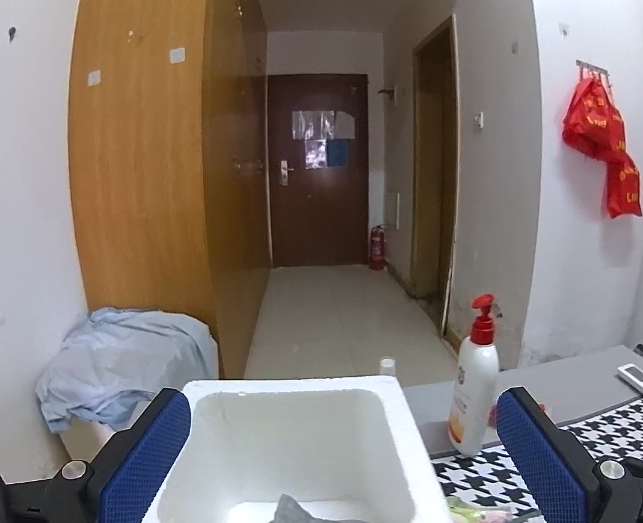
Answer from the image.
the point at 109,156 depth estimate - 1.22 m
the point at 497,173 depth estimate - 1.58 m
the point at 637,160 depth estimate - 1.22 m
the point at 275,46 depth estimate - 3.43 m
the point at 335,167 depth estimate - 3.78 m
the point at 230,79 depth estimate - 1.72 m
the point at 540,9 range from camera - 1.05 m
